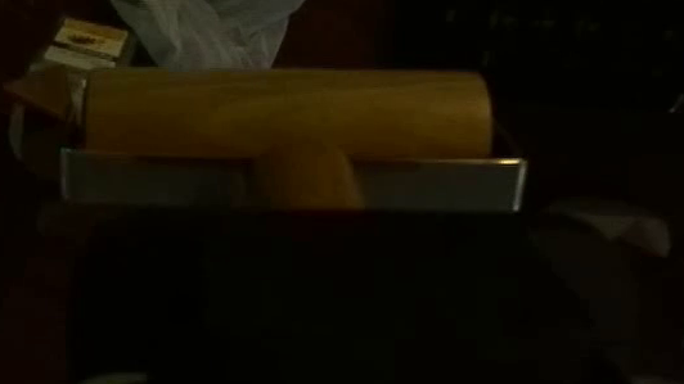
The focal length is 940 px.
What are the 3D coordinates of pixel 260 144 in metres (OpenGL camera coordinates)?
(-0.018, 0.010, -0.208)

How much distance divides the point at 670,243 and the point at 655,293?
0.108ft

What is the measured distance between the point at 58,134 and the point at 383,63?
19.2cm

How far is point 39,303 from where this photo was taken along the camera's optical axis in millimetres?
537

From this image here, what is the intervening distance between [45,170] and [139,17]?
12.1cm

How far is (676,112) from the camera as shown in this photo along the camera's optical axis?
20.46 inches

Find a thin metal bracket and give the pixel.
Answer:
[169,181]

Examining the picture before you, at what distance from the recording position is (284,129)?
20.9 centimetres

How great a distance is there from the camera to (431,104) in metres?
0.215

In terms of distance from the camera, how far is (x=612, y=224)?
522 mm

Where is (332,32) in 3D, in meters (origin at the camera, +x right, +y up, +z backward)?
(-0.006, 0.079, -0.483)

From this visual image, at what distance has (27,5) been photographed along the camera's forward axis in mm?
458

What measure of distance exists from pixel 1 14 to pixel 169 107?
0.967 feet

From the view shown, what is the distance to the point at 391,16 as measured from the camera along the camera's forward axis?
48.3 cm

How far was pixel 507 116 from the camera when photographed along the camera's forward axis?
0.512 metres
